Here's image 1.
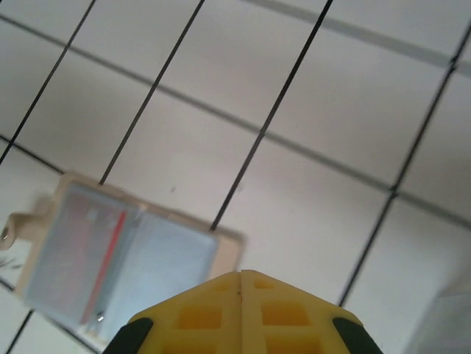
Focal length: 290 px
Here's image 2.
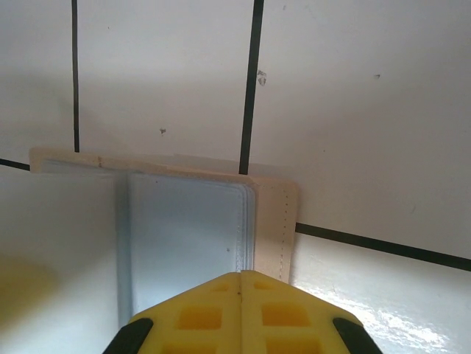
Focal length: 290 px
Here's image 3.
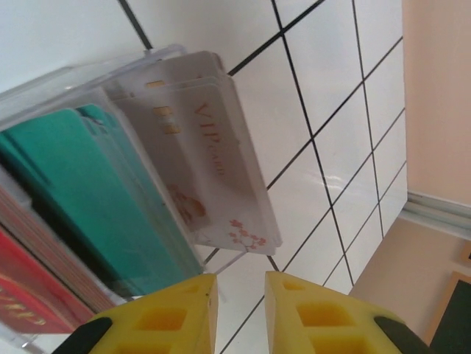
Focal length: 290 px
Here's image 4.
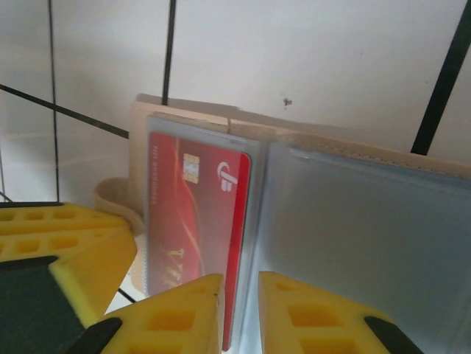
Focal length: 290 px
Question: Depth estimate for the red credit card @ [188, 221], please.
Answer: 4.8 in

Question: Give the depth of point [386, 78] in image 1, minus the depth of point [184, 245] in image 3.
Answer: 3.5 in

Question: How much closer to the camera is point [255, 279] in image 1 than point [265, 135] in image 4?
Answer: 0.8 in

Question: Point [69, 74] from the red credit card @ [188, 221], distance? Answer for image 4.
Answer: 4.7 in

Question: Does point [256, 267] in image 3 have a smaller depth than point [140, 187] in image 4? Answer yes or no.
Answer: No

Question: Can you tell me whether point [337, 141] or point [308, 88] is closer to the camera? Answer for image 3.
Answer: Point [308, 88]

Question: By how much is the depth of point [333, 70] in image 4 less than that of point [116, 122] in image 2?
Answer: 2.3 in

